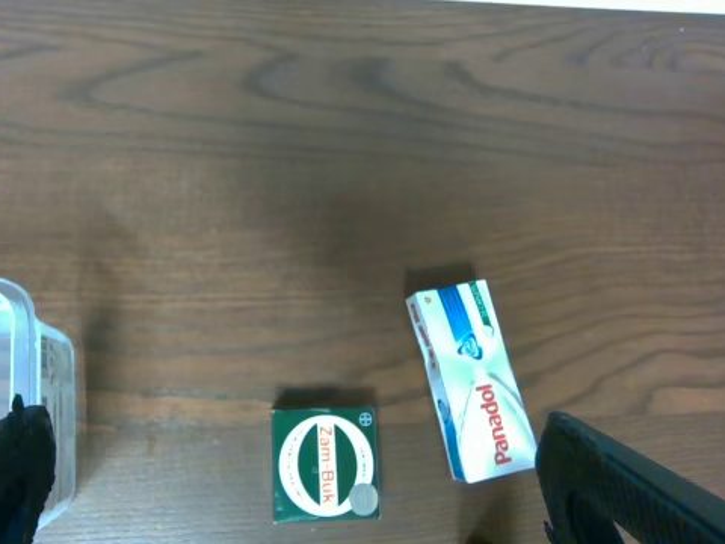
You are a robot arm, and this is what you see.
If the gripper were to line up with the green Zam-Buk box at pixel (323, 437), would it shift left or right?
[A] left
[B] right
[B]
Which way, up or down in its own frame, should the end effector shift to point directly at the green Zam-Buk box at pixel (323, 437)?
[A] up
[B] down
[B]
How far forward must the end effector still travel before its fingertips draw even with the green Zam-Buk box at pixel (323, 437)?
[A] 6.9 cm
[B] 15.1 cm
[B]
